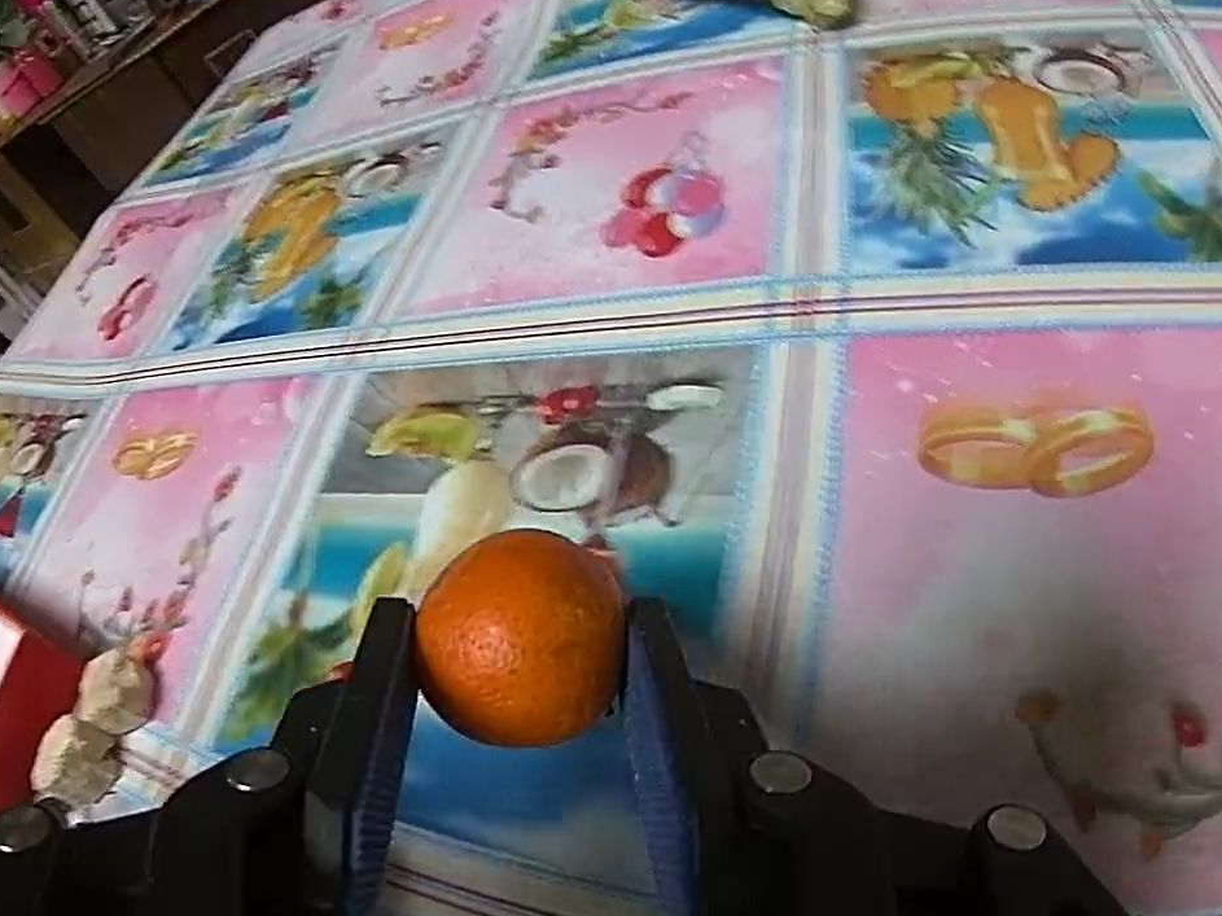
### Wedging a spacer between the round orange at (517, 630) and the pale rough chunk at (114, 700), should it be placed just right or left of the round orange at (517, 630) in the image?
a: left
b: right
a: left

### Suppose the pale rough chunk stays put and the round orange at (517, 630) gets nudged toward it. Seen from the camera, does the round orange at (517, 630) slide right or left?
a: right
b: left
b: left

### If the round orange at (517, 630) gets picked up only if it is not farther from the camera than the pale rough chunk, does the round orange at (517, 630) get picked up?
a: yes
b: no
a: yes

